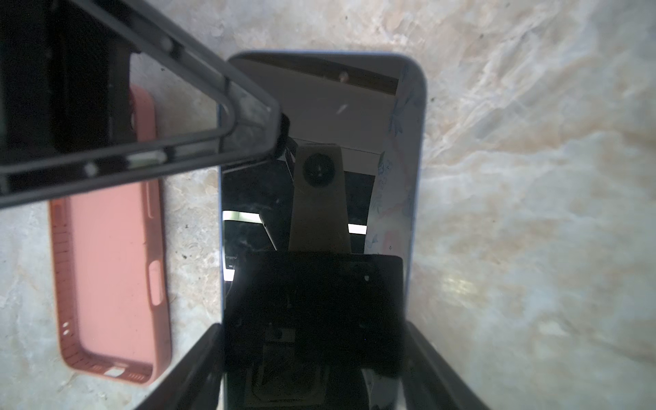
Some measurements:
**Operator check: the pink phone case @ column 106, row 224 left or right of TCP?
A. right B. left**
B

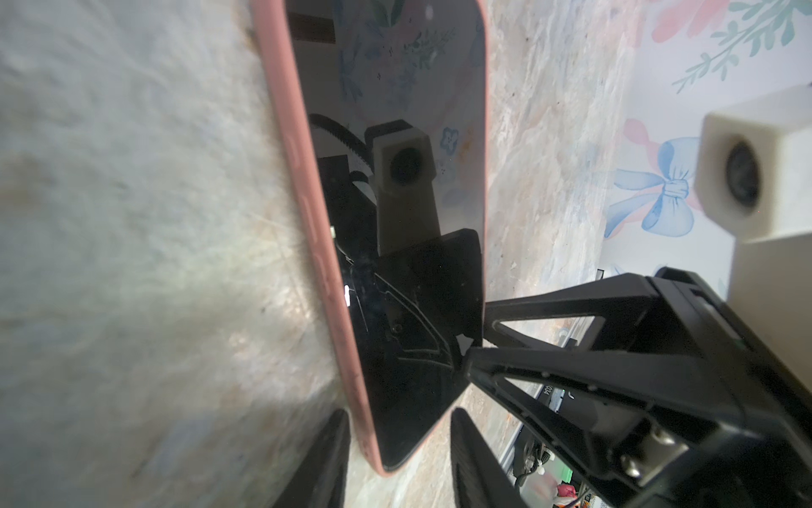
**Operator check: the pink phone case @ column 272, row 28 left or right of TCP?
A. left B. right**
A

